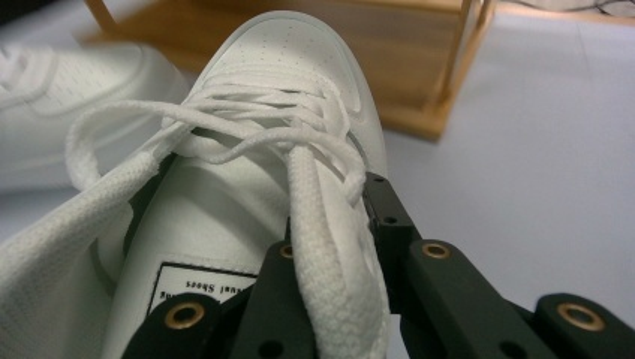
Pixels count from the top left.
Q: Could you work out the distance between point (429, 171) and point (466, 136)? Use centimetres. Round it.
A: 5 centimetres
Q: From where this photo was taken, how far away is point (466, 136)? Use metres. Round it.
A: 0.25 metres
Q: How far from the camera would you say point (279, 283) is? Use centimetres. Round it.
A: 6 centimetres
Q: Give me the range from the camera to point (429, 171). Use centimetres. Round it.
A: 24 centimetres
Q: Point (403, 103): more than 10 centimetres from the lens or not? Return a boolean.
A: true
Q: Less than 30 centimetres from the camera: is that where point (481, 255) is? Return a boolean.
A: true
